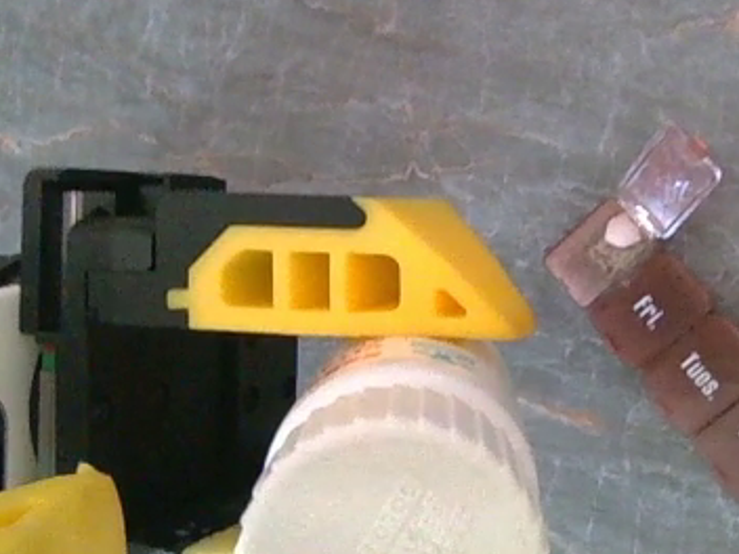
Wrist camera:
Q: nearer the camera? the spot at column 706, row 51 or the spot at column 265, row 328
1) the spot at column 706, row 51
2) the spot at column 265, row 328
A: 2) the spot at column 265, row 328
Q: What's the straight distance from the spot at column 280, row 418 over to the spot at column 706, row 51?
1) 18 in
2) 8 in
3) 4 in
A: 2) 8 in
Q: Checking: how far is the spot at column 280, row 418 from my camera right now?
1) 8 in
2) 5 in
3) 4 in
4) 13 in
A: 1) 8 in
